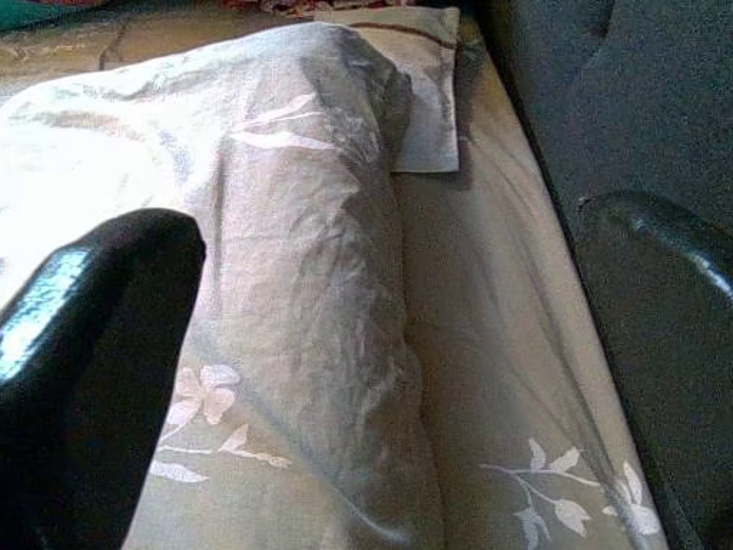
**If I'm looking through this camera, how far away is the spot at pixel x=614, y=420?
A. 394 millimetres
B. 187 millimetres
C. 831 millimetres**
A.

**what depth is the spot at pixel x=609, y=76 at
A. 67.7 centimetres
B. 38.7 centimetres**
B.

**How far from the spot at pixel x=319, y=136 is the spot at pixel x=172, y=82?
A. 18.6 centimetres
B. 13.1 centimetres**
A.

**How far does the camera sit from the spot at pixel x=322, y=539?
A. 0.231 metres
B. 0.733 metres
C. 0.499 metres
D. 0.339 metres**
A.

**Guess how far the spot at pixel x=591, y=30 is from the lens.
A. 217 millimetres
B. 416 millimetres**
B.

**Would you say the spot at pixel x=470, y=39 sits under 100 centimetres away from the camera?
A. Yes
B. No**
A.

